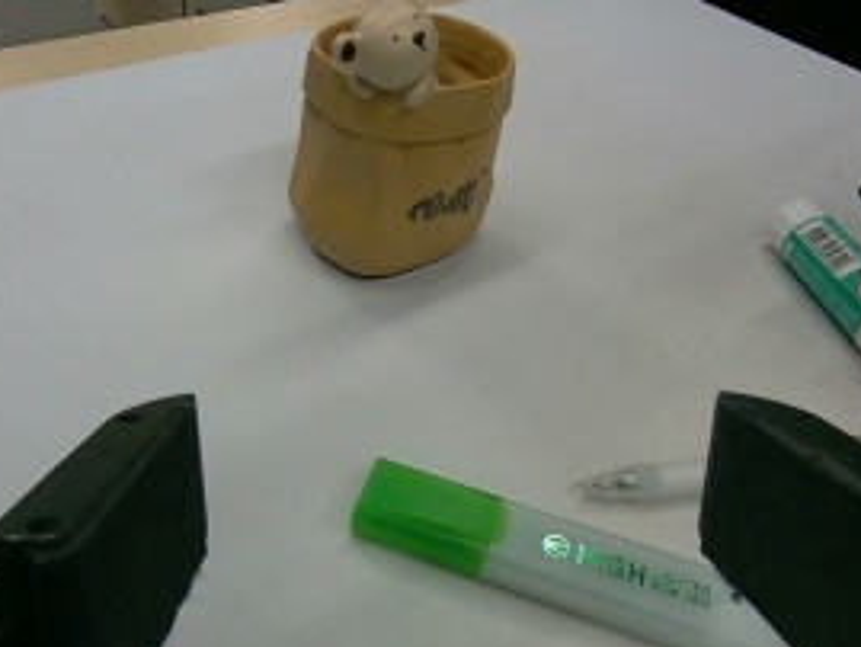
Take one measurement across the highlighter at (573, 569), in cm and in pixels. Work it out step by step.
True span ≈ 2.4 cm
Edges: (559, 607), (589, 526)
Span in the image = √((589 - 559)² + (607 - 526)²) = 86 px
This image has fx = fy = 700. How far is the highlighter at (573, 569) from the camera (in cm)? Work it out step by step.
Depth = focal length × true span / span in the image = 700 × 2.4 / 86 = 19.5 cm
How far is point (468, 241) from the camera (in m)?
0.307
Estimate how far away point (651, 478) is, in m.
0.219
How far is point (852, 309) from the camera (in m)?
0.279
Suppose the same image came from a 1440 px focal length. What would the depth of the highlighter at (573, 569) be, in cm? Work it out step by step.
Depth = focal length × true span / span in the image = 1440 × 2.4 / 86 = 40.2 cm
